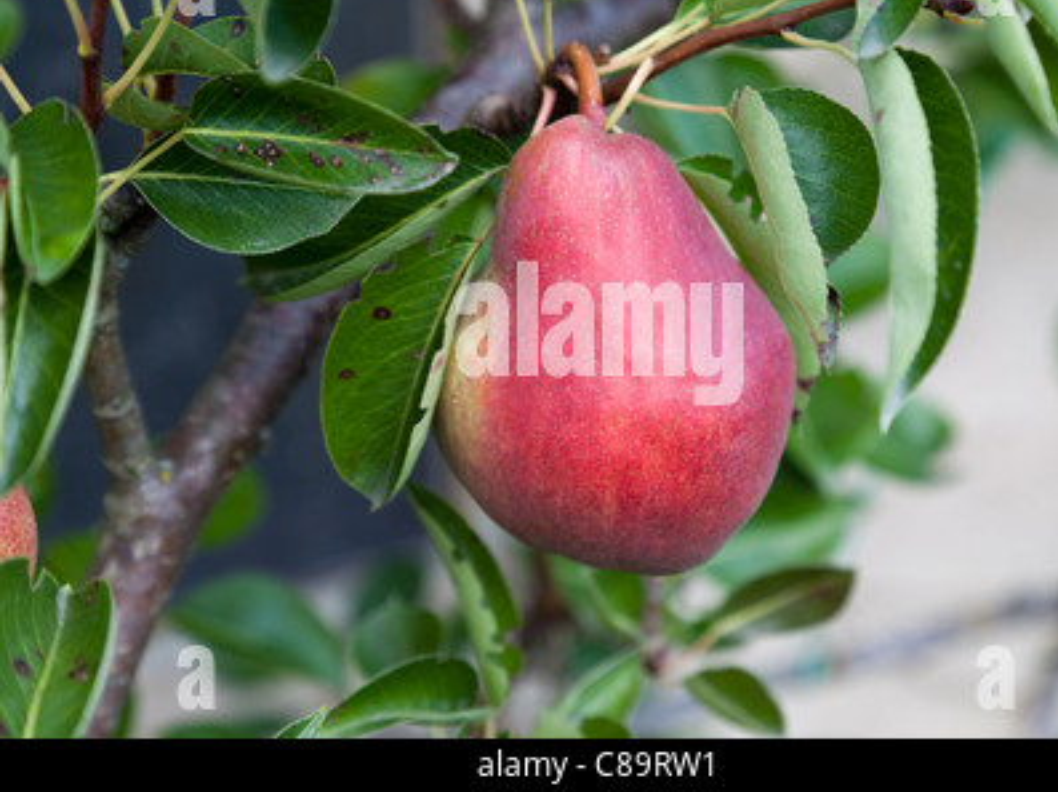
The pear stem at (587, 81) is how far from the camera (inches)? 18.2 inches.
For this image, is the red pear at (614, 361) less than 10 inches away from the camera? Nope.
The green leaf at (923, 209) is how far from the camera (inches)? 15.8 inches.
